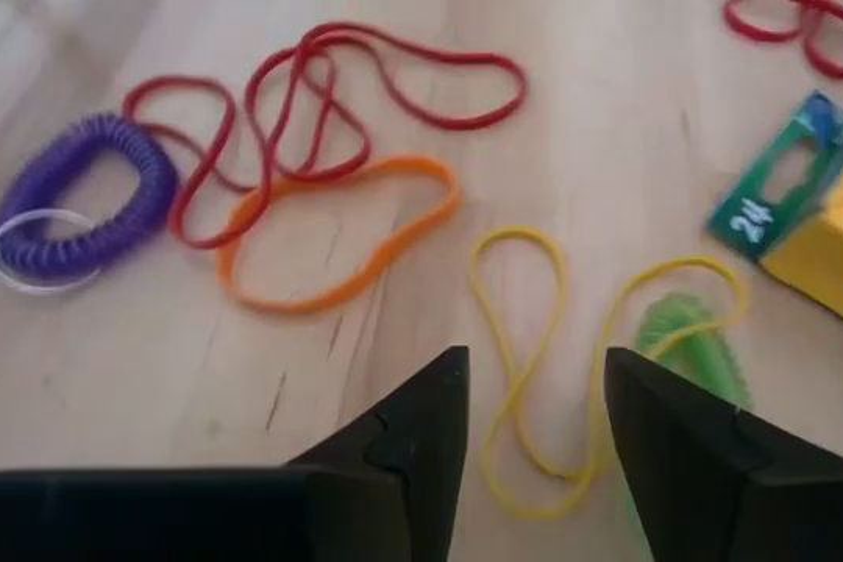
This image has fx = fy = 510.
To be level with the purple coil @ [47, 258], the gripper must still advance 3.7 cm.
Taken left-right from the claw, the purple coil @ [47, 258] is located 13.5 cm left.
